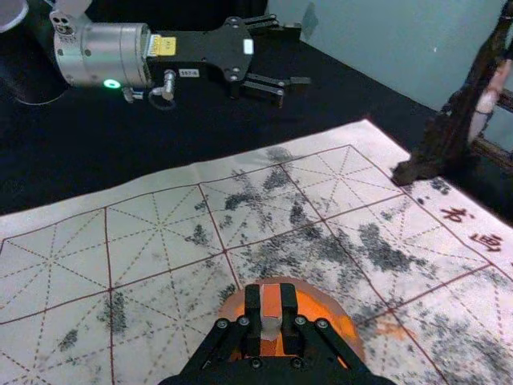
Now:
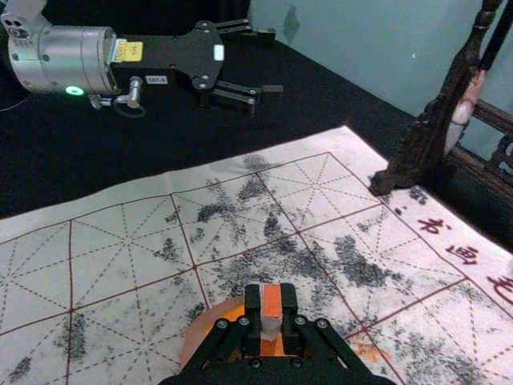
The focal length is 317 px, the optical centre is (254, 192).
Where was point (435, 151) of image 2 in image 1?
[458, 141]
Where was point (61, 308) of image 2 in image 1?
[101, 287]
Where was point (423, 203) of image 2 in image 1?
[446, 193]
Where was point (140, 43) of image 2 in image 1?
[174, 38]
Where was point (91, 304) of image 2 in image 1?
[129, 284]
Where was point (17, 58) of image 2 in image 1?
[61, 54]
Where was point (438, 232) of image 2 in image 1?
[461, 220]
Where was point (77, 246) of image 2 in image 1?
[113, 231]
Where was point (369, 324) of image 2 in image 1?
[395, 305]
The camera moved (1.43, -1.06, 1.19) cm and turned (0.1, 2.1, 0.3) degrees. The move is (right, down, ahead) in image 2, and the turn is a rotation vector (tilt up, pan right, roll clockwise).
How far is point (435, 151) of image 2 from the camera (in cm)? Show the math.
Match in image 1: (458, 141)
Lens distortion: small
With the camera's turn undone = (458, 141) rotated by (-0.1, -2.1, -0.3) degrees = (442, 142)
Shift in y = 142 − 151 = -9 px, too small to triangulate
Estimated depth ≈ 29.6 cm
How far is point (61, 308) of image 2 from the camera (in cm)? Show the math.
Match in image 1: (101, 287)
Lens distortion: small
With the camera's turn undone = (101, 287) rotated by (-0.1, -2.1, -0.3) degrees = (87, 290)
Shift in x = 87 − 61 = 26 px
Pixels from centre = 87 − 254 = -167 px
Depth = (focal length × move right − pixels from centre × move ahead) ÷ shift = (317 × 1.43 − (-167) × 1.19) ÷ 26 = (453.31 − (-198.73)) ÷ 26 = 652.04 ÷ 26 = 25.1 cm
